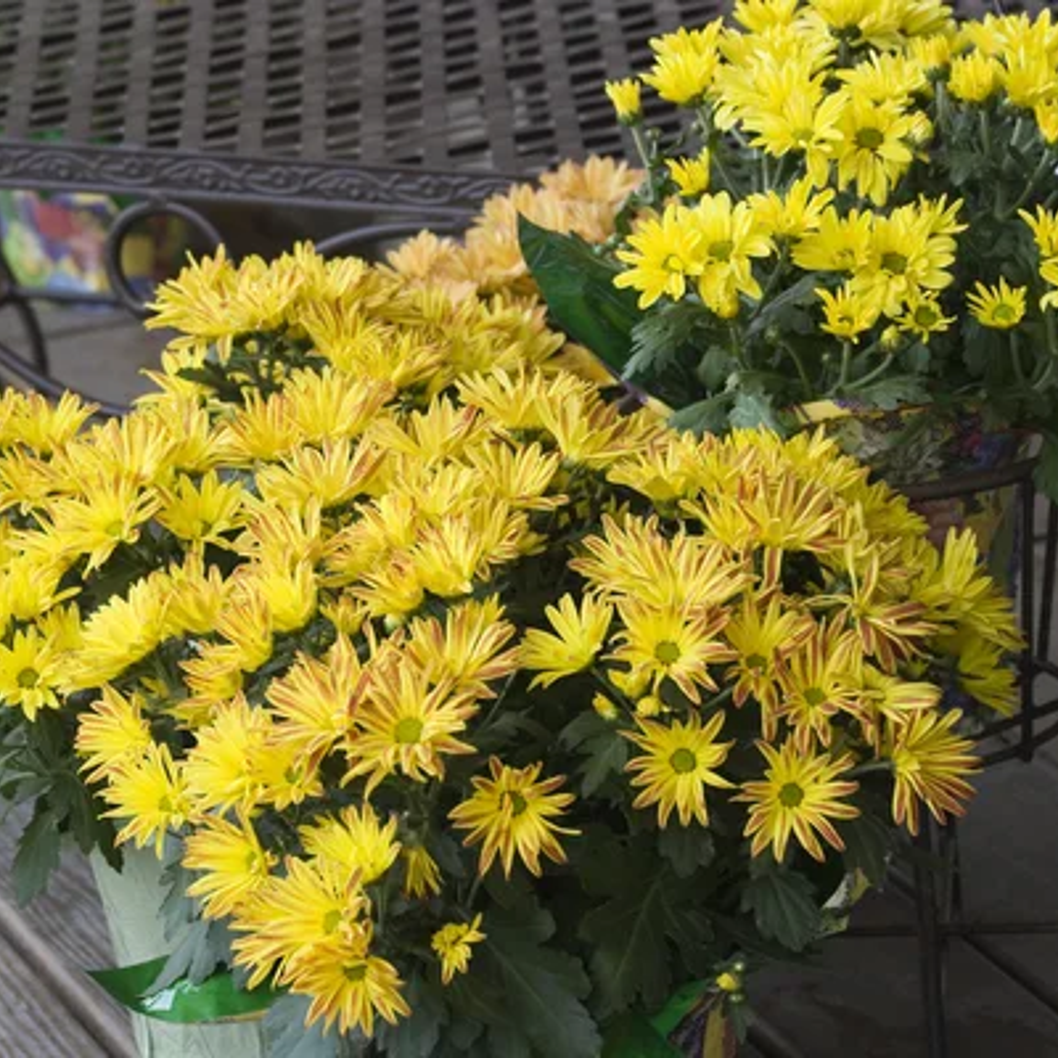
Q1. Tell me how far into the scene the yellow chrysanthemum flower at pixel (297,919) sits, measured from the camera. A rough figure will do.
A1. Approx. 1.41 metres

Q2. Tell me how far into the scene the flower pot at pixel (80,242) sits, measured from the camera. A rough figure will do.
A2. Approx. 2.93 metres

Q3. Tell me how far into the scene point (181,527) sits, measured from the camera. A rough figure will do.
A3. Approx. 1.56 metres

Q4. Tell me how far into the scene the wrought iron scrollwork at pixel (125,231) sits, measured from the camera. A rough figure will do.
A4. Approx. 2.13 metres

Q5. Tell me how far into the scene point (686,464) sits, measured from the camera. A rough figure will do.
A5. Approx. 1.53 metres

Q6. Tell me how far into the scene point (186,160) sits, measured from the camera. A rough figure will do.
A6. Approx. 2.06 metres

